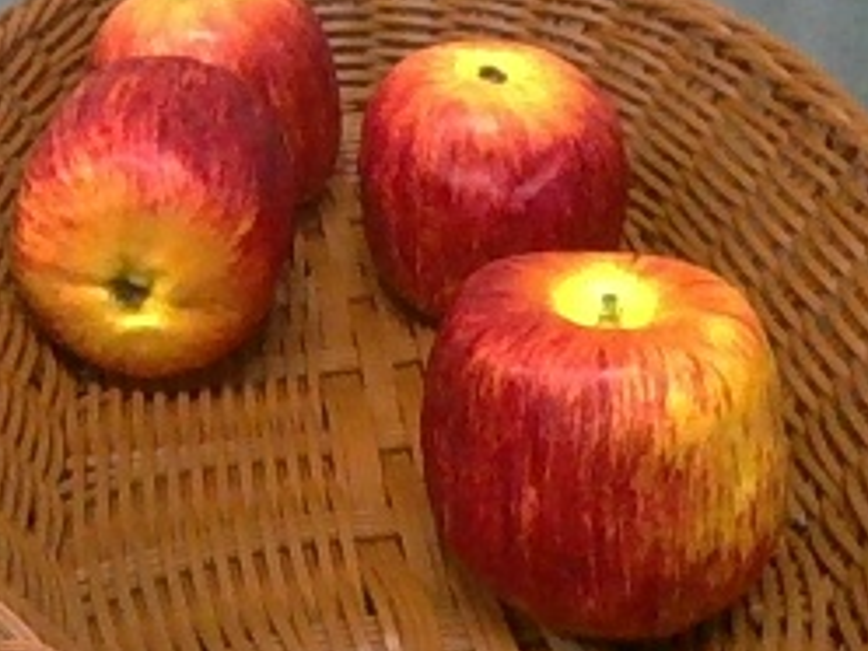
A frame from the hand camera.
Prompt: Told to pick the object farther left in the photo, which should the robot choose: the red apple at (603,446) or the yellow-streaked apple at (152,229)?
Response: The yellow-streaked apple.

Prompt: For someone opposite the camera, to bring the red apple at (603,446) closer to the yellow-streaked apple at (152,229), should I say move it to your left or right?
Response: Right.

